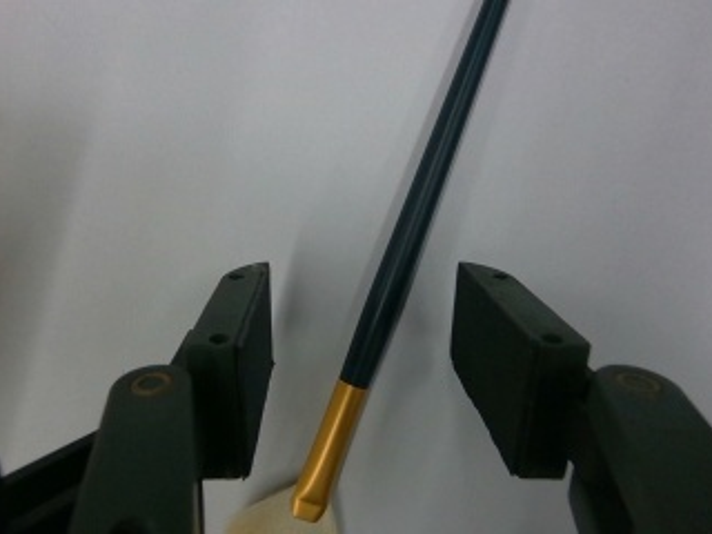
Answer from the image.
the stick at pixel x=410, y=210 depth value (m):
0.114
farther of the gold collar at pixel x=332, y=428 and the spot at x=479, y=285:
gold collar at pixel x=332, y=428
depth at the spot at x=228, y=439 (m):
0.070
